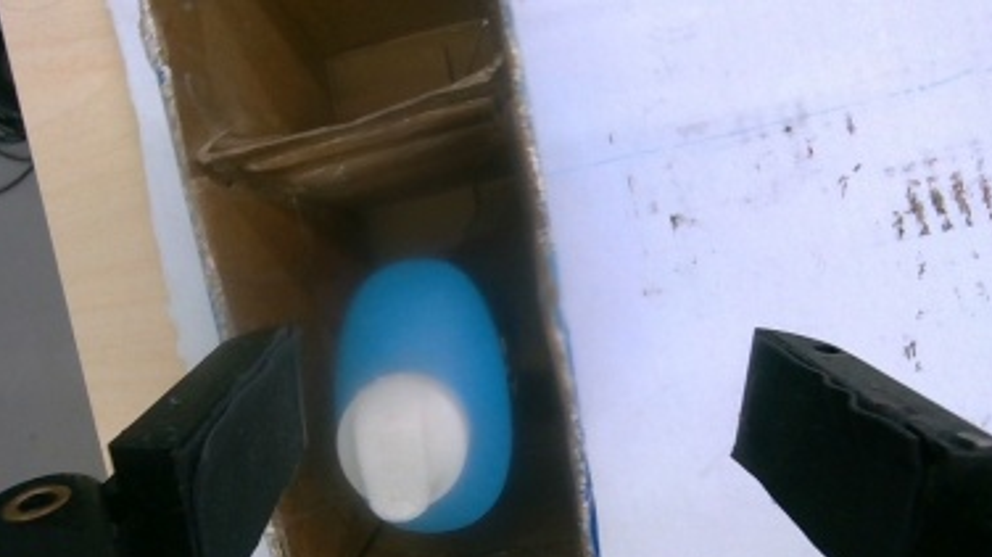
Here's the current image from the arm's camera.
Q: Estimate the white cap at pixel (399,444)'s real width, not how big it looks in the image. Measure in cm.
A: approx. 3.2cm
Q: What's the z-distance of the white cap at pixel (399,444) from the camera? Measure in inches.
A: approx. 5.3in
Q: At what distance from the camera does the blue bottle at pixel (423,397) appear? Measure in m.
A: approx. 0.141m
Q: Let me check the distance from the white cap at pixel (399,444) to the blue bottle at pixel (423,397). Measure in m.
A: approx. 0.013m
